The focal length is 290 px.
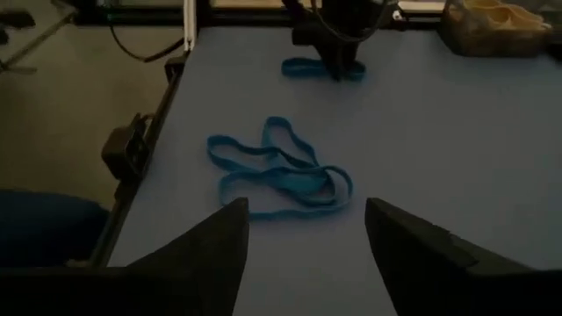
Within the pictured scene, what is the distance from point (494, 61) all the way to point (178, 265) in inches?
27.35

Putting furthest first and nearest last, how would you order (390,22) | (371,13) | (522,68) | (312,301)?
1. (390,22)
2. (522,68)
3. (371,13)
4. (312,301)

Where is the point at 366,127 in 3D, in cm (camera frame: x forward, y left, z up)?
(40.9, -11.9, 4.6)

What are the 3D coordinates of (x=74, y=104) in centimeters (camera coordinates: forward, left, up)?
(178.2, 131.5, 35.4)

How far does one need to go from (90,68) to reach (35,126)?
2.116ft

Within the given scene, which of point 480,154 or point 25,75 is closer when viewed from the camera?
point 480,154

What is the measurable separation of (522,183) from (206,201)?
0.377 meters

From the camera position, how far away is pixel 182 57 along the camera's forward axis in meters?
0.534

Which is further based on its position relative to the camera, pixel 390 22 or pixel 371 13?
pixel 390 22

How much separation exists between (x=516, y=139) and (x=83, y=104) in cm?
212.8

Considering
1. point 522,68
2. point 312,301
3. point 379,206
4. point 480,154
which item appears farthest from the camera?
point 522,68

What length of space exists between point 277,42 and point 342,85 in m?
0.188

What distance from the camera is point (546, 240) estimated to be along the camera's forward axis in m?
0.292

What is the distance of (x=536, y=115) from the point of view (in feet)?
1.447

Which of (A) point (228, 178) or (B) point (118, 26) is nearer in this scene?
(A) point (228, 178)

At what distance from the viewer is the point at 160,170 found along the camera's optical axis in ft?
1.141

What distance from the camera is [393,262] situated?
8.5 centimetres

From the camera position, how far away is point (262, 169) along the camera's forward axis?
0.347 meters

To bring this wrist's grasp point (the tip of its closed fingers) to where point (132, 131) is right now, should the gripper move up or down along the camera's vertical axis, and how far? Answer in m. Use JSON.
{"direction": "up", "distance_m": 0.051}

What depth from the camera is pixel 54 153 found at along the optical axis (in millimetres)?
1495

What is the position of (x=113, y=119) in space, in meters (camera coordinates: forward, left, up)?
(1.681, 1.003, 0.239)

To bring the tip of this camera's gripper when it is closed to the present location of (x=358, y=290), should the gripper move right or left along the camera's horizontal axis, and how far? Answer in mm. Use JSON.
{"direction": "right", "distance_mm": 57}

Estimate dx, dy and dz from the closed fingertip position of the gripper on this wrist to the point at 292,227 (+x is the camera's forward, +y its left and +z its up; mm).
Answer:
(187, 1, -51)

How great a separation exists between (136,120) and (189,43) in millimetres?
283

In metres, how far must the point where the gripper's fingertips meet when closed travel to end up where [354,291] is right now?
0.183

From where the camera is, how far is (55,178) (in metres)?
1.375

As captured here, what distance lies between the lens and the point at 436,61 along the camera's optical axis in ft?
1.812
